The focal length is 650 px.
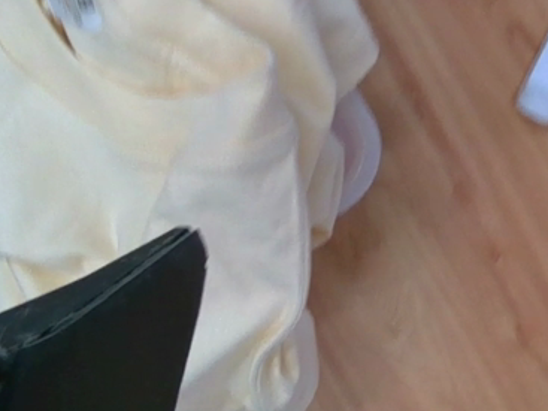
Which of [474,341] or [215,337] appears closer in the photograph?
[215,337]

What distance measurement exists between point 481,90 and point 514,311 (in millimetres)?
156

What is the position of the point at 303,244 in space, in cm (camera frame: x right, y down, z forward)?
(1.2, 1.4, 24.2)

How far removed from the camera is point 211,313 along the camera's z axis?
256mm

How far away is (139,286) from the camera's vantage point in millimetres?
120

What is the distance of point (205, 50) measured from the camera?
9.77 inches

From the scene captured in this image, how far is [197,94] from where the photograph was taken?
0.796 feet

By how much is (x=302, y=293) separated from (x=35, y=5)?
153mm

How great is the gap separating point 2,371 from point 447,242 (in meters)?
0.380

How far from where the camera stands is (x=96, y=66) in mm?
265

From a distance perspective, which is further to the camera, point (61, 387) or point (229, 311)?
point (229, 311)

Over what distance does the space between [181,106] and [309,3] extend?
66 mm

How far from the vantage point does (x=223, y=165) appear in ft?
0.748

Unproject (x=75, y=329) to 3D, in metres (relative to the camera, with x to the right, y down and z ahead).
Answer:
(-0.027, 0.017, 0.098)

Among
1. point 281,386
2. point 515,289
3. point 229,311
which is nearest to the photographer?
point 229,311

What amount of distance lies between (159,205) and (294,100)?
6.2cm

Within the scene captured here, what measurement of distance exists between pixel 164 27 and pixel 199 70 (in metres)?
0.022

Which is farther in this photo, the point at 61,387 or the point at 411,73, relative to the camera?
the point at 411,73

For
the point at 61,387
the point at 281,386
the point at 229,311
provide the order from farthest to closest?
the point at 281,386, the point at 229,311, the point at 61,387

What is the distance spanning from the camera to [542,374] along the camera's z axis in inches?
16.67

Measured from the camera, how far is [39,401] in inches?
3.52

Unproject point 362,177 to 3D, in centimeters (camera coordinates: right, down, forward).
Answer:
(4.7, -1.5, 33.4)

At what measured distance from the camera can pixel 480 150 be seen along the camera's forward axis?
43.2 cm
